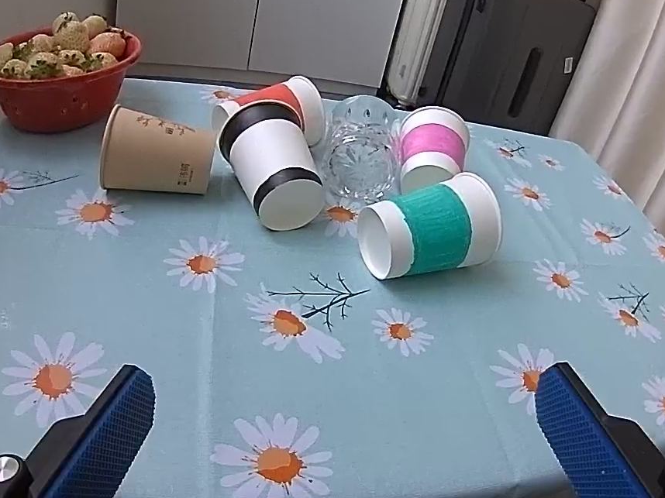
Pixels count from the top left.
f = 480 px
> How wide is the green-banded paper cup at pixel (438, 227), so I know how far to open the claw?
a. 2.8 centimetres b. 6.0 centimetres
b.
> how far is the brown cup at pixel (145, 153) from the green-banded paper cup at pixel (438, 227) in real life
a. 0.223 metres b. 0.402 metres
a.
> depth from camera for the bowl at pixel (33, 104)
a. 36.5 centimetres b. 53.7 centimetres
a.
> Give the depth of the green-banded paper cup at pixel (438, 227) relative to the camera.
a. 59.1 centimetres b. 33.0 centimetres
b.
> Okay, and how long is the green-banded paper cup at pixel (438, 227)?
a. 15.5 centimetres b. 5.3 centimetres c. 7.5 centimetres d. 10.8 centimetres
d.
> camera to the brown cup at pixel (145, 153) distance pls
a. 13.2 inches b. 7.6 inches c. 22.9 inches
a.
